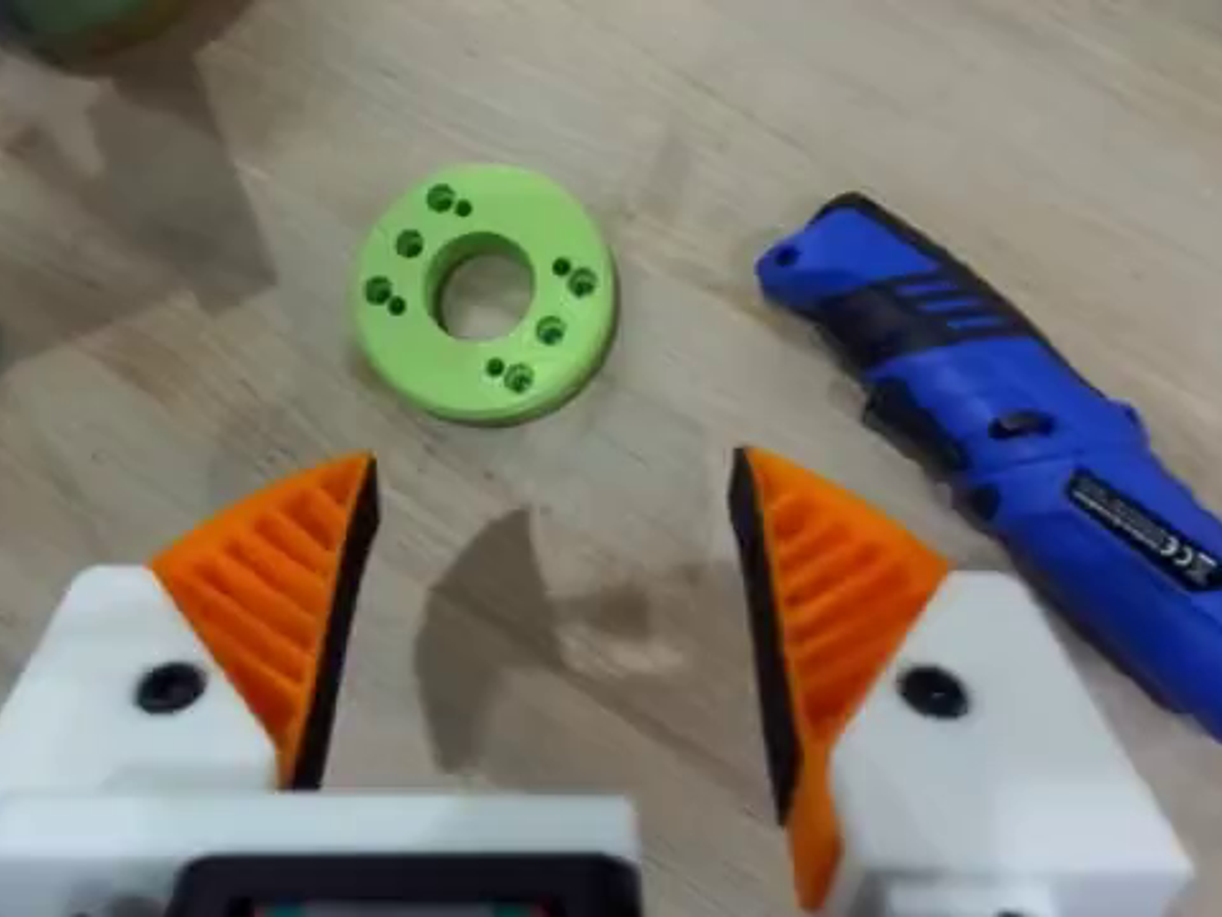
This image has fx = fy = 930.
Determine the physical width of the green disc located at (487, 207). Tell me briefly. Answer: A grasp on the green disc located at (487, 207) requires a jaw opening of about 3.5in.
